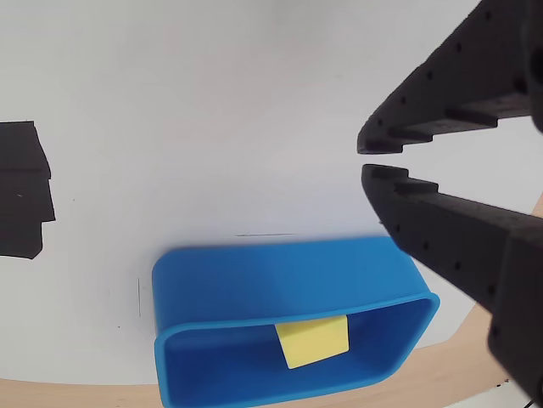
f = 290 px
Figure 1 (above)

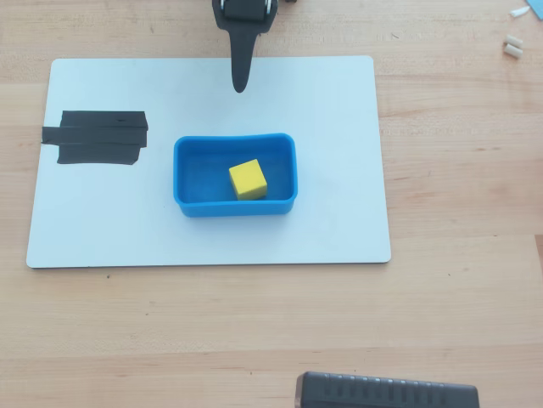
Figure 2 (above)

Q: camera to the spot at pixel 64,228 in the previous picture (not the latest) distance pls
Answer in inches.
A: 10.5 inches
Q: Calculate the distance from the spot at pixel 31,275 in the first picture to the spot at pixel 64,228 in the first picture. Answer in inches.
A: 2.7 inches
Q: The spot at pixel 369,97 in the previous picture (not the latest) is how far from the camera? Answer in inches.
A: 10.0 inches
